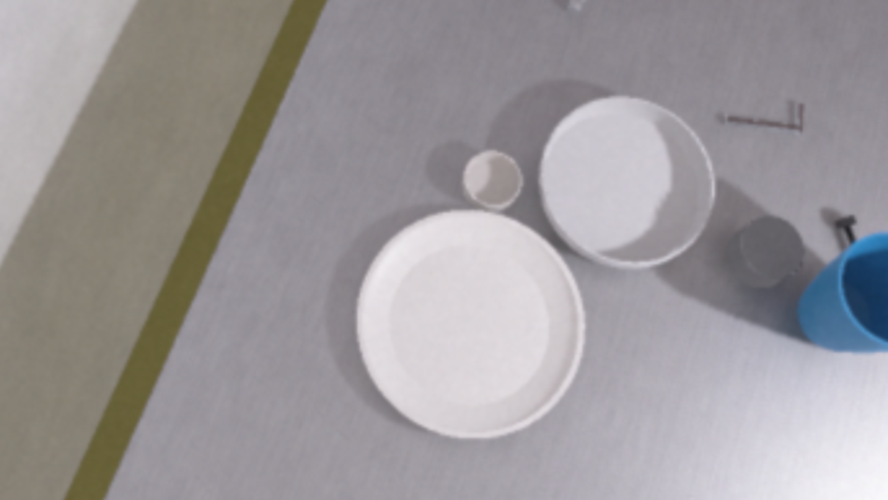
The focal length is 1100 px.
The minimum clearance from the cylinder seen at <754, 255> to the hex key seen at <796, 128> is 2.9 in.
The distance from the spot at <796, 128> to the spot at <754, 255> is 4.6 in.
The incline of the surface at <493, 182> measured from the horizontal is 0 degrees.
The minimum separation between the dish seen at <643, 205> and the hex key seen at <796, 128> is 1.5 in.
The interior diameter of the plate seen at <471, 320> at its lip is 5.7 in.
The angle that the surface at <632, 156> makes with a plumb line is 90 degrees.
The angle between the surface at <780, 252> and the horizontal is 0 degrees.
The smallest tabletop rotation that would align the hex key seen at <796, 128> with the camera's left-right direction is 5 degrees.
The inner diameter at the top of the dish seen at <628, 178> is 4.7 in.
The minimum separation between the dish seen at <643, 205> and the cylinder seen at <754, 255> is 1.0 in.
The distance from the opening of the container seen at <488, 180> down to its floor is 0.5 in.
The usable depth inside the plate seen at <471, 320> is 0.4 in.
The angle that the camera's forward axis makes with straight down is 16 degrees.
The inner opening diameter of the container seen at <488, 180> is 1.5 in.
